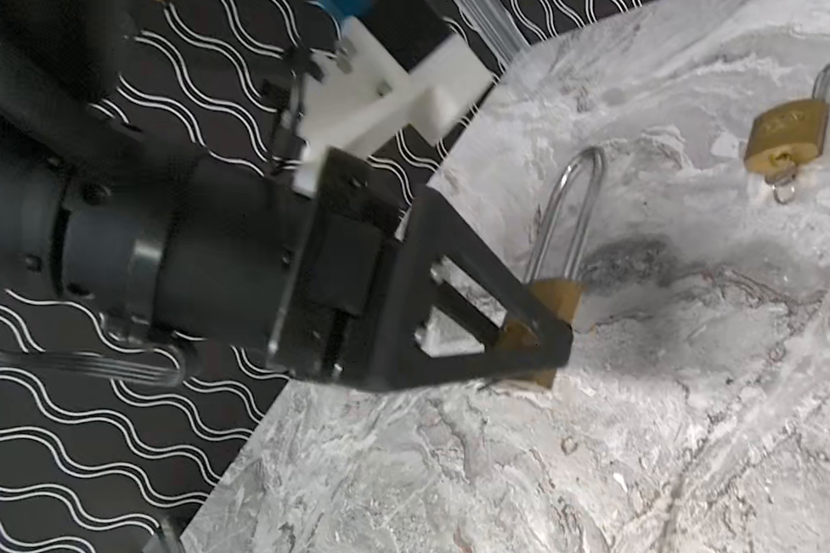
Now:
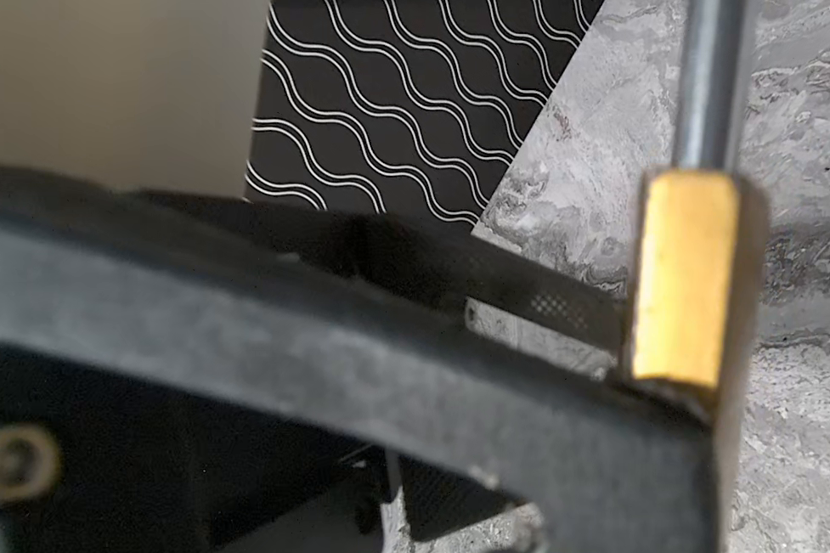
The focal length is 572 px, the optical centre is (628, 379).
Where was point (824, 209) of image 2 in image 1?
[642, 229]
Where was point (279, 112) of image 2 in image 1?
hidden
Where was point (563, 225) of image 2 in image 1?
hidden
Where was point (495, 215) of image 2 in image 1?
hidden
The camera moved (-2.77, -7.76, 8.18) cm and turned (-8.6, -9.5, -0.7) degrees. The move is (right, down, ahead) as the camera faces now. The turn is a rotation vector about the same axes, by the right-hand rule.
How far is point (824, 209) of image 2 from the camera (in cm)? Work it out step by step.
Same point in image 1: (642, 229)
Lens distortion: small, but non-square pixels can throw off triangulation
Depth ≈ 31.3 cm
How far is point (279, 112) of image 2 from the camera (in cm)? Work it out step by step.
Same point in image 1: hidden, so can't triangulate
Depth ≈ 56.0 cm
